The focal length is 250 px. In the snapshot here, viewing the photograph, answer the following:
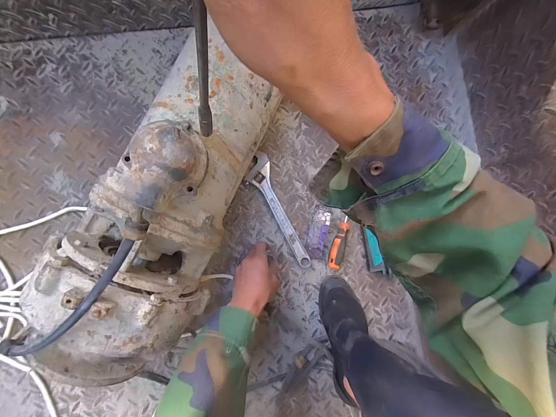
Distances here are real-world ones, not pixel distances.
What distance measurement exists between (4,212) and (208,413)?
59.8cm

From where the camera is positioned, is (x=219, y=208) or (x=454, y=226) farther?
(x=219, y=208)

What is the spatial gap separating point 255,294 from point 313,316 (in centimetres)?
22.0

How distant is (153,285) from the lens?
1.178 feet

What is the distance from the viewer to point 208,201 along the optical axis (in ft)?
1.30

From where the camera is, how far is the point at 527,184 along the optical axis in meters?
0.53

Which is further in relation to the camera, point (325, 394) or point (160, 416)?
point (325, 394)

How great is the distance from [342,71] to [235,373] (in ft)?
1.28

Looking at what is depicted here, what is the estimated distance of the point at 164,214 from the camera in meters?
0.35

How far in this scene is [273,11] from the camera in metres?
0.10

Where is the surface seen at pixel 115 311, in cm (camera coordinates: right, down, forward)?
(-20.7, 13.1, 32.5)

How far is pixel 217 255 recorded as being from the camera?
1.928 ft

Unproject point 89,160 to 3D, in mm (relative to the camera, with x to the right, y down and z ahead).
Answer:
(-417, -106, 564)

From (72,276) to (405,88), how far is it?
2.473 ft

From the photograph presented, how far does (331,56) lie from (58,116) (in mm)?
677

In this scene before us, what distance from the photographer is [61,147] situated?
0.56m

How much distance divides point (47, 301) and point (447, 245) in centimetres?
44.2

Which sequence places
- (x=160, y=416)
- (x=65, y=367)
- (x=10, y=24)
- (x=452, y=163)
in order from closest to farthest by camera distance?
(x=452, y=163), (x=160, y=416), (x=65, y=367), (x=10, y=24)

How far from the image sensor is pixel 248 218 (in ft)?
1.96

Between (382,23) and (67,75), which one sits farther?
(382,23)

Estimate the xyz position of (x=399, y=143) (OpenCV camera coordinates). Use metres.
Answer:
(0.072, -0.038, 0.151)

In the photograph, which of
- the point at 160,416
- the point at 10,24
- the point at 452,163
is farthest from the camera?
the point at 10,24

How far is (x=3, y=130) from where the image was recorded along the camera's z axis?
0.54m
